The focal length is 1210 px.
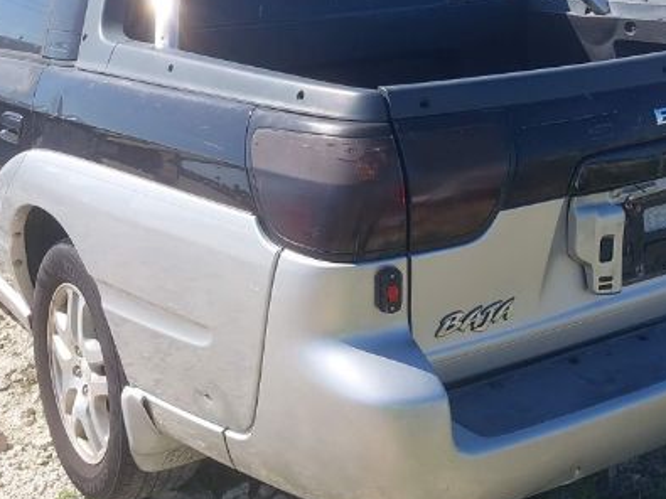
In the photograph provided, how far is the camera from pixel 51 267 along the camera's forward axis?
3645 millimetres

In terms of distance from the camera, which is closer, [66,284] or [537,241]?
[537,241]

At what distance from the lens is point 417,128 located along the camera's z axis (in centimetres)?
259

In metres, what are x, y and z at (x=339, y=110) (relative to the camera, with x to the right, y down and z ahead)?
(0.01, -0.30, 2.57)

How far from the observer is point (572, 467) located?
2.82 metres

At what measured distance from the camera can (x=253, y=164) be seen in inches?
107

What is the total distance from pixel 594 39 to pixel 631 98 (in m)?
1.45

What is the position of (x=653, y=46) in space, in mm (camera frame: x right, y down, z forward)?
(1109, -702, 4115)

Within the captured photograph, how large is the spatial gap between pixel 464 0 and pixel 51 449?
2124 mm

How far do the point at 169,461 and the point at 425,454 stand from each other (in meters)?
1.03

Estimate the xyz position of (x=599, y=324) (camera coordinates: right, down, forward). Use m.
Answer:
(0.67, 0.19, 3.04)

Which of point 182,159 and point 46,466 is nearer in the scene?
point 182,159

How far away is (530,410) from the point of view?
9.13ft

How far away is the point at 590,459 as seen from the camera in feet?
9.33

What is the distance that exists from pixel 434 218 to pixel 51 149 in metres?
1.45

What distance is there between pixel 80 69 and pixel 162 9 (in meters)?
0.31

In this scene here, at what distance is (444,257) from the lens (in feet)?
8.75

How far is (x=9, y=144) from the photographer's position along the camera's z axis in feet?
12.7

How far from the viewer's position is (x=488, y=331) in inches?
111

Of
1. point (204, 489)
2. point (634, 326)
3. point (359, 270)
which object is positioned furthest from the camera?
point (204, 489)

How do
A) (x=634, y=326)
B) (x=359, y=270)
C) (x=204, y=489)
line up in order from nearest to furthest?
1. (x=359, y=270)
2. (x=634, y=326)
3. (x=204, y=489)

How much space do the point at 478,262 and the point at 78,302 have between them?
139cm

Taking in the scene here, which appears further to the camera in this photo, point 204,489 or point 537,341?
point 204,489
